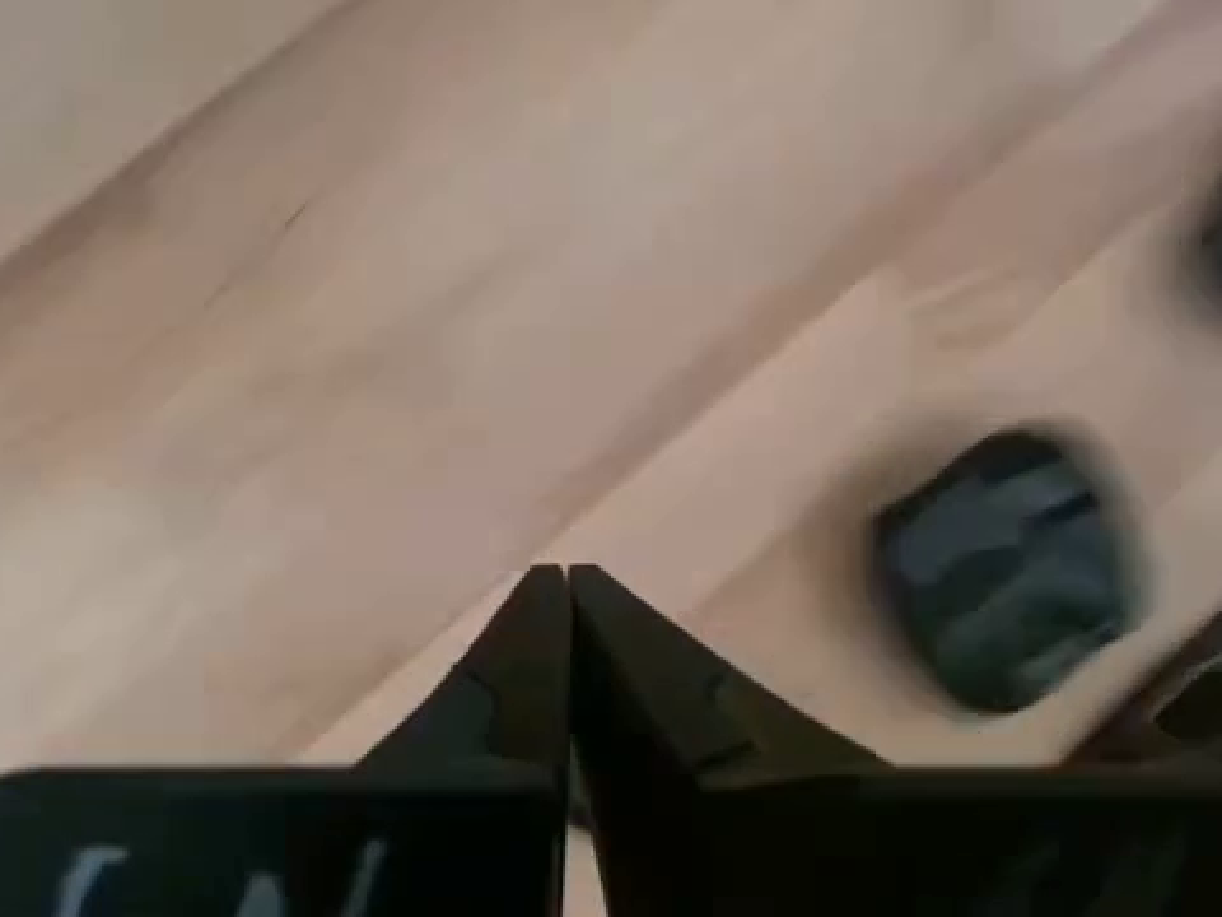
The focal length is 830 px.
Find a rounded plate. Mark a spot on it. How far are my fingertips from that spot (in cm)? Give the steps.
Where the fingertips would meet: pixel (571, 611), depth ~ 11.0 cm
Rounded plate: pixel (999, 561), depth ~ 23.8 cm
Forward = object depth - fingertip depth = 23.8 - 11.0 = 12.8 cm
Right of the fingertips ~ 13.6 cm
Down from the fingertips ~ 0.9 cm
Straight-line distance = sqrt(forward**2 + right**2 + down**2) = sqrt(12.8**2 + 13.6**2 + 0.9**2) = 18.7 cm
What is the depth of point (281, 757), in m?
0.219
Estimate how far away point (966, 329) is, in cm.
25.0
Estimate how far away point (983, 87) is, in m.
0.236
